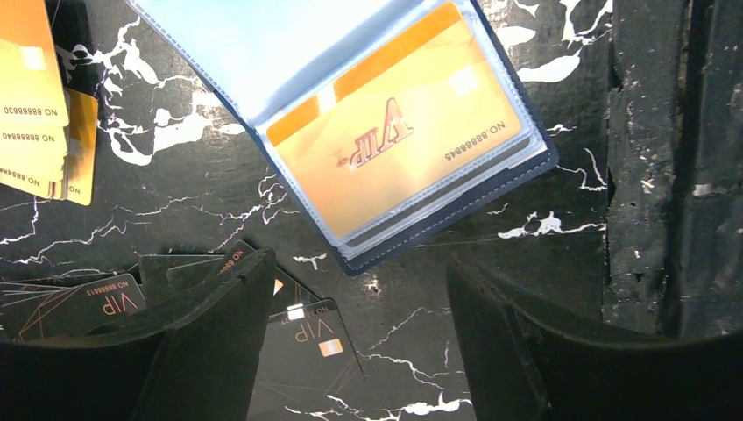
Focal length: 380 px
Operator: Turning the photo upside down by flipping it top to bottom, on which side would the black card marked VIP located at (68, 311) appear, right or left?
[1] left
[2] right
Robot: 1
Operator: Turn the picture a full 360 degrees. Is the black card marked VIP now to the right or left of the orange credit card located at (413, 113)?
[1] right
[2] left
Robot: 2
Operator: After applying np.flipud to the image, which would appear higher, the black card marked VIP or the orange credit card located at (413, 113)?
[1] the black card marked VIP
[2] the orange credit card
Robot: 1
